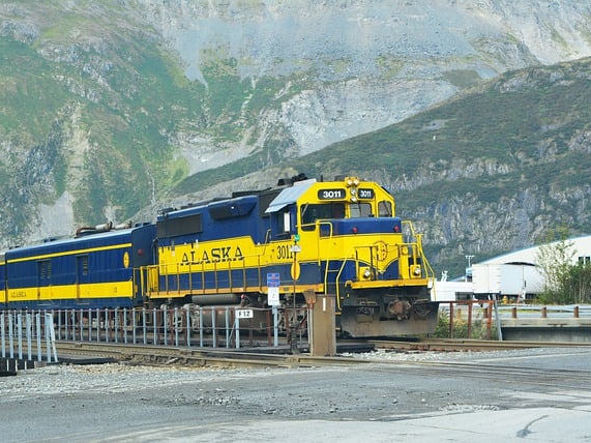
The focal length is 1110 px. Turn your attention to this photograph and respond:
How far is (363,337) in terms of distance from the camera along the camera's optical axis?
109 feet

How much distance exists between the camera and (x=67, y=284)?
148 ft

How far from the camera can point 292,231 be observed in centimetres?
3141

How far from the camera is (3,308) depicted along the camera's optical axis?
5132cm

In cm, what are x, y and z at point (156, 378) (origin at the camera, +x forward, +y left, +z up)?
(2221, 278, -315)

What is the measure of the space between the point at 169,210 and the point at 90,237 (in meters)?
6.11

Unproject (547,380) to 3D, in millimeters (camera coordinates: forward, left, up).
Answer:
(18440, -4183, -2642)

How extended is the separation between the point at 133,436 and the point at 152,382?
305 inches

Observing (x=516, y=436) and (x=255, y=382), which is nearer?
(x=516, y=436)

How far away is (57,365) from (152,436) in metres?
15.1

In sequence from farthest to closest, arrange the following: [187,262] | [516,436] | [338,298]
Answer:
[187,262] → [338,298] → [516,436]

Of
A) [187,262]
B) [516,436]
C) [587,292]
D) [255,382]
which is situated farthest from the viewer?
[587,292]

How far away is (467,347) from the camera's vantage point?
29473 millimetres

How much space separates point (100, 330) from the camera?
41844 mm

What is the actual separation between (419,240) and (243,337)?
6.53m

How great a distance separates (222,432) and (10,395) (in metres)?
7.30

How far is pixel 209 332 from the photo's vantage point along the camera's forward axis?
3552 cm

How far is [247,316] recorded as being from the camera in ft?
95.1

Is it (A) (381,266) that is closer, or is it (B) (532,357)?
(B) (532,357)

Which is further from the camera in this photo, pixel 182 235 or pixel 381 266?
pixel 182 235

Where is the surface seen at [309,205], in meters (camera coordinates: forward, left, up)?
(31.39, -0.41, 0.45)

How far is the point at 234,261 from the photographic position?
34.3 m

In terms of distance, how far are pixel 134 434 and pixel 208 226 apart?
22.6 meters
